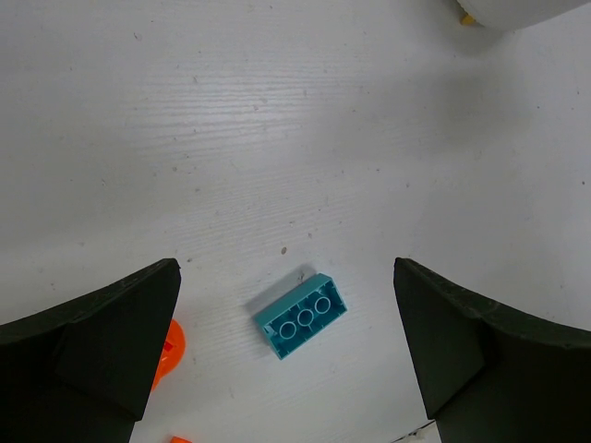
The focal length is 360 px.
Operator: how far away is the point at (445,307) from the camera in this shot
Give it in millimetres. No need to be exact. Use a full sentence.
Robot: From the viewpoint of this photo, the point at (445,307) is 99 mm away.
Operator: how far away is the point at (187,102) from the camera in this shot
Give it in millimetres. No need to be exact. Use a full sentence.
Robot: From the viewpoint of this photo, the point at (187,102) is 240 mm away.
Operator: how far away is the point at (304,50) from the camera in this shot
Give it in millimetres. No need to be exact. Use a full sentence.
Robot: From the viewpoint of this photo, the point at (304,50) is 271 mm away.
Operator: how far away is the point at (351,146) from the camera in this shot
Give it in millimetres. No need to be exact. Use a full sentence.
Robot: From the viewpoint of this photo, the point at (351,146) is 295 mm away.
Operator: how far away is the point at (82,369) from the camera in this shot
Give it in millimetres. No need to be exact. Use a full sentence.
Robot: From the viewpoint of this photo, the point at (82,369) is 85 mm away.
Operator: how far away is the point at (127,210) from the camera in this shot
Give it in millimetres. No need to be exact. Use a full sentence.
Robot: From the viewpoint of this photo, the point at (127,210) is 231 mm away.
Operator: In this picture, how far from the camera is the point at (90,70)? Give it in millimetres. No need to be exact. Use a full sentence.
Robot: The z-distance from the camera to the point at (90,70) is 216 mm.
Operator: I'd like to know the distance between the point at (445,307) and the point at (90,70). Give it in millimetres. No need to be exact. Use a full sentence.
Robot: In the real scene, the point at (445,307) and the point at (90,70) are separated by 235 mm, point to point.
